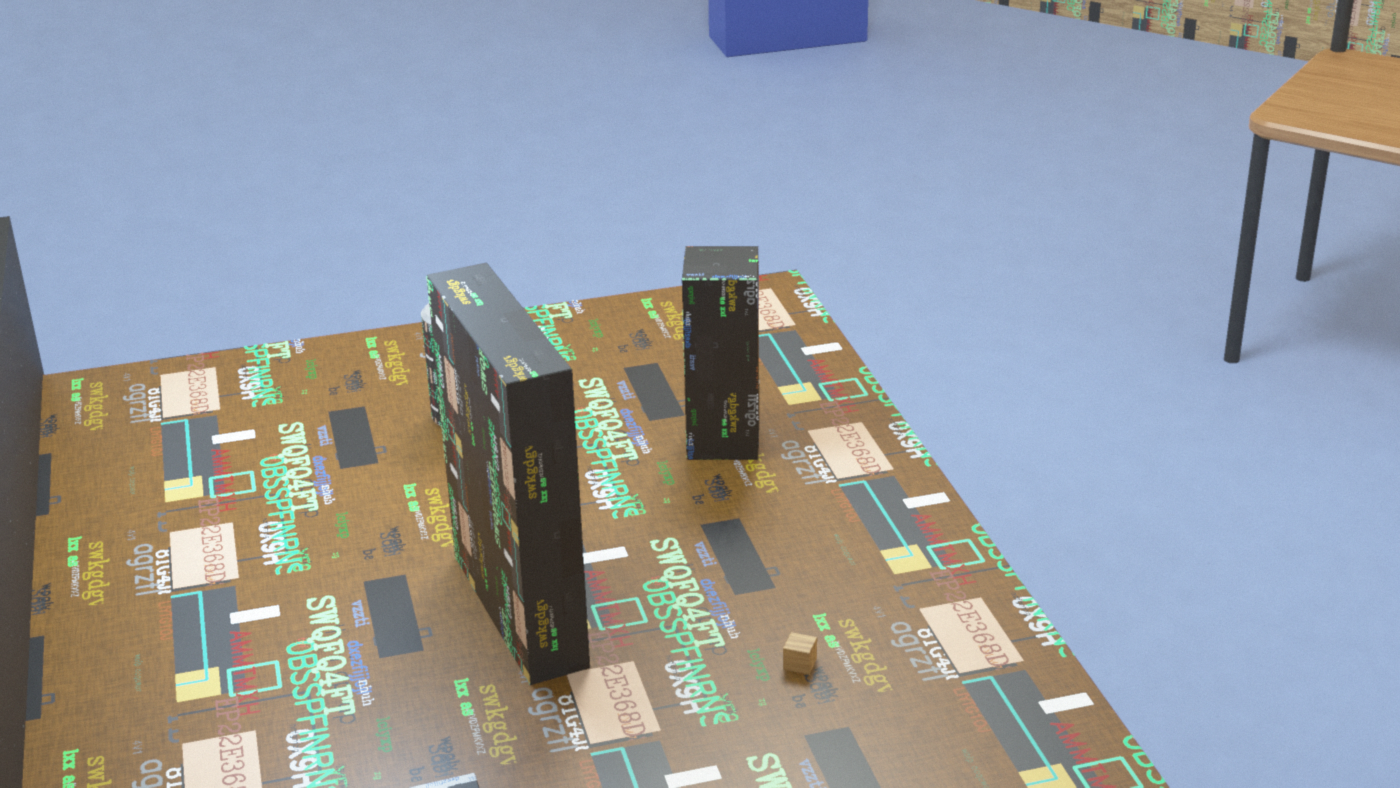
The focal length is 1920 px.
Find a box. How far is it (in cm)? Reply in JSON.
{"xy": [511, 469], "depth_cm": 144.4}
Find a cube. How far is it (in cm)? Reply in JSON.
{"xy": [800, 653], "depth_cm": 154.1}
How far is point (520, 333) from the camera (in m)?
1.470
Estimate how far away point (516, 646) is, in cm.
155.7
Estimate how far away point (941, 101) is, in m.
4.523
